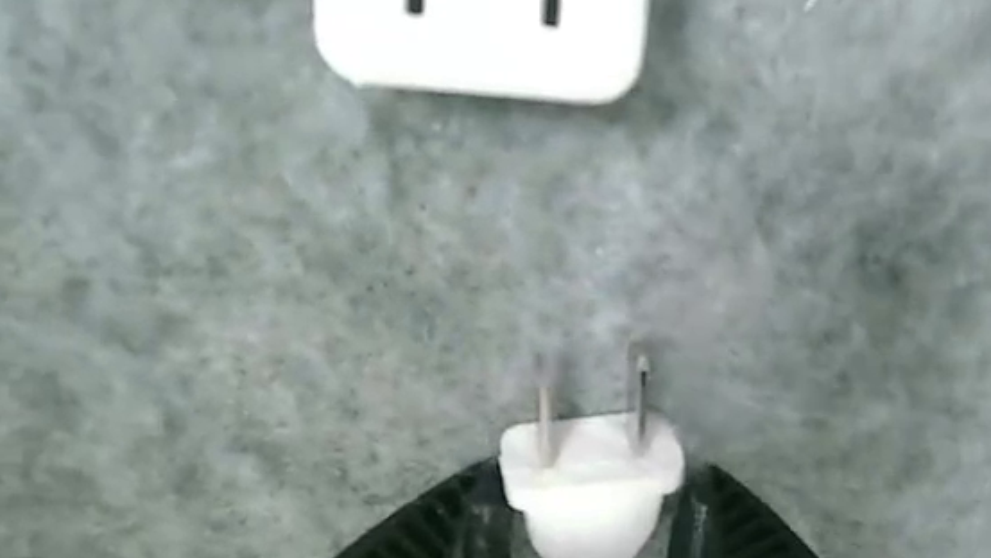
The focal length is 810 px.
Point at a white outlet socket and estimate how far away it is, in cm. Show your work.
Location: (484, 9)
Opposite edges: (312, 16), (647, 16)
Size in pixels = 647 - 312 = 335 px
Real size ~ 3.1 cm
Depth = focal length * real size / size in pixels = 810 * 3.1 / 335 = 7.5 cm
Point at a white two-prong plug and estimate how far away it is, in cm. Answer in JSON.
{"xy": [592, 476], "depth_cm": 10.8}
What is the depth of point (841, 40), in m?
0.10
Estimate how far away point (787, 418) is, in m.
0.12
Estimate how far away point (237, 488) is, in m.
0.12
